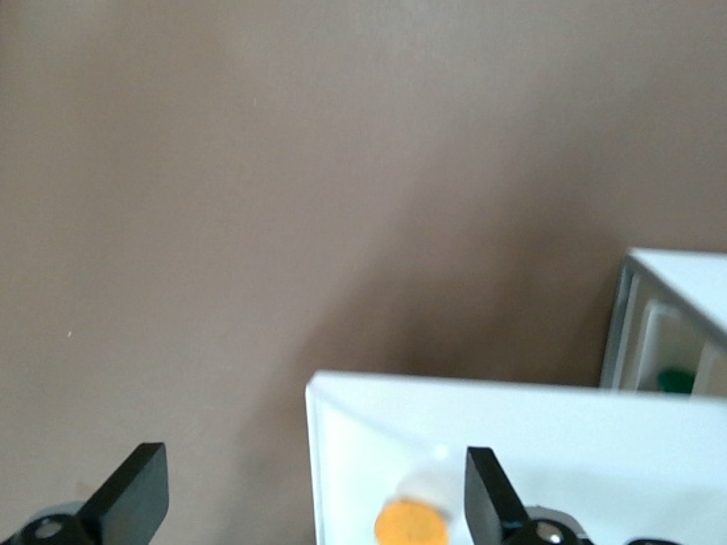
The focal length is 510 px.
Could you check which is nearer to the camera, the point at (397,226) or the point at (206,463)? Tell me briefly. The point at (397,226).
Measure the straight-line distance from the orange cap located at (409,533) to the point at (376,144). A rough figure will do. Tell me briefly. roughly 12 inches
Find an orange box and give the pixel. I don't see the orange box anywhere in the frame.
